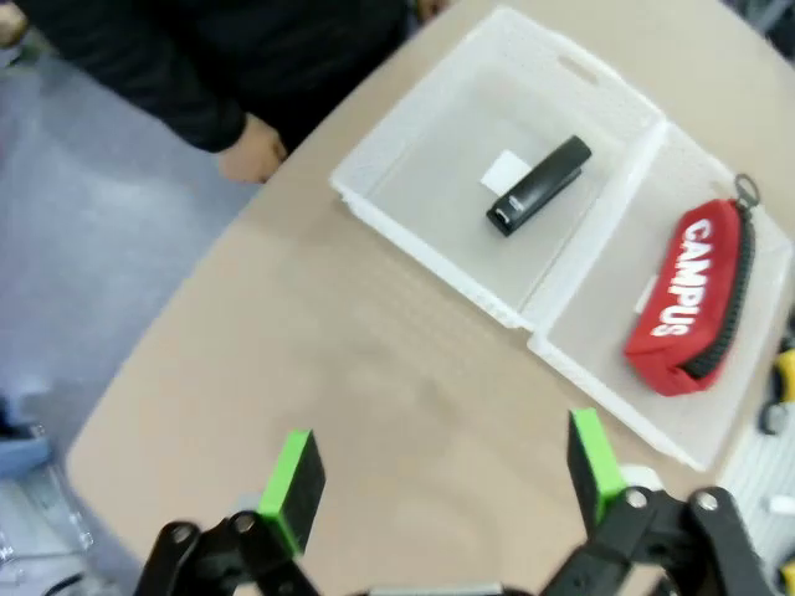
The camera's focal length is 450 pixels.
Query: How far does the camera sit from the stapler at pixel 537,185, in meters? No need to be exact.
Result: It's 0.40 meters away.
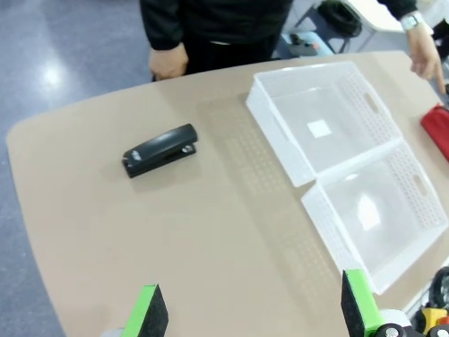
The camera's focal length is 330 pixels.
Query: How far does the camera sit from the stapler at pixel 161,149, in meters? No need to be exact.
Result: It's 0.47 meters away.
